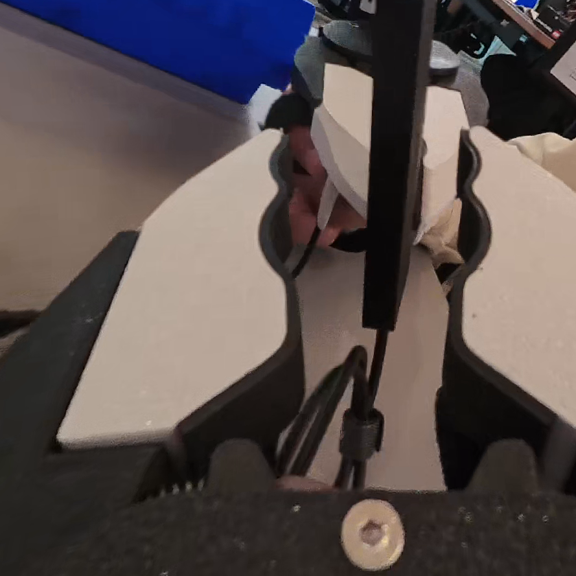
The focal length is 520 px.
### The hub at 394,142 — depth?
Depth: 12.3 cm.

### What depth does the camera see the spot at pixel 530,168 at?
About 9.9 cm from the camera.

### Estimate depth: the spot at pixel 117,135.
Somewhere near 31.4 cm.

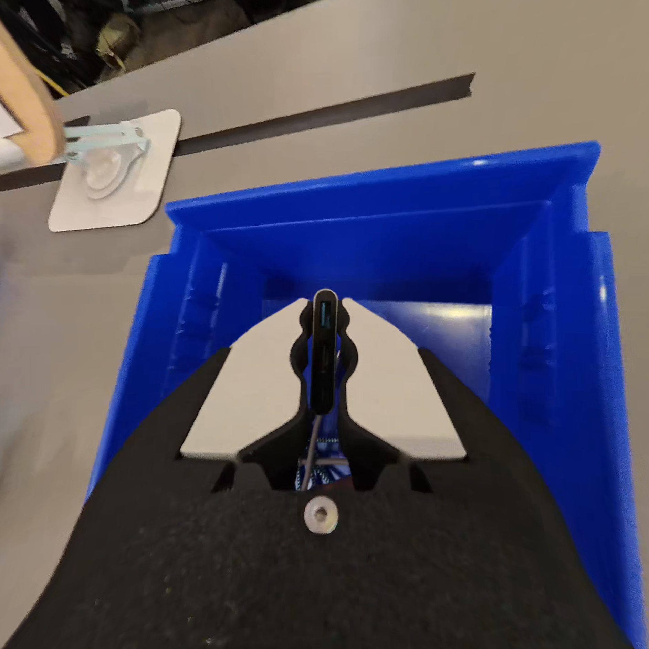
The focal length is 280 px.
### The slim black USB hub at 324,350 — depth?
Depth: 12.9 cm.

### What depth does the camera see the blue bin at 388,192 at?
About 13.3 cm from the camera.

### Estimate depth: the spot at pixel 86,205.
Somewhere near 39.1 cm.

